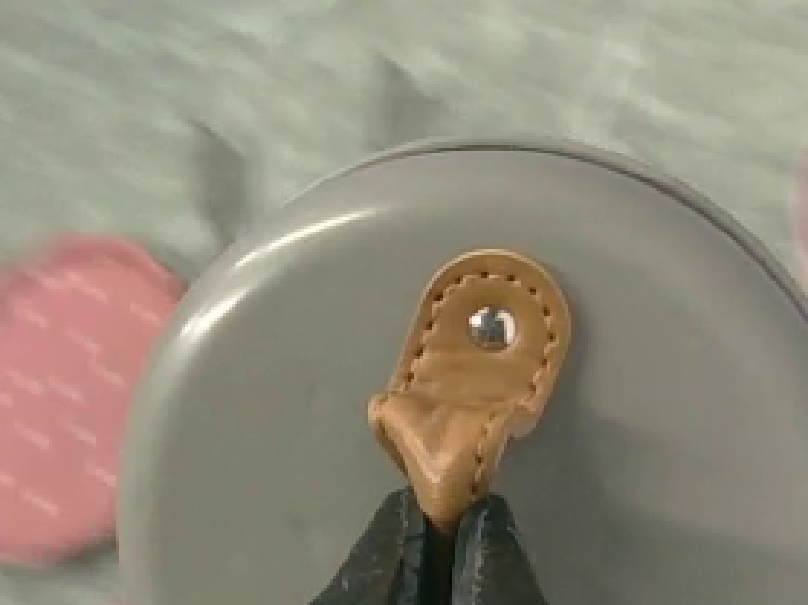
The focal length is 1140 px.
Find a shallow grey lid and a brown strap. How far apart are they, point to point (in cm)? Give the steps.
Shallow grey lid: at (687, 496), depth ~ 14.9 cm
Brown strap: at (487, 337), depth ~ 14.3 cm
Offset in the image plane ~ 3.3 cm
Depth offset = 14.9 - 14.3 = 0.6 cm
Total distance = sqrt(offset in the image plane**2 + depth offset**2) = sqrt(3.3**2 + 0.6**2) = 3.4 cm
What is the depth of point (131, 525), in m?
0.16
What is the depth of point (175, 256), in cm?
67.4
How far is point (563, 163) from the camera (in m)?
0.15
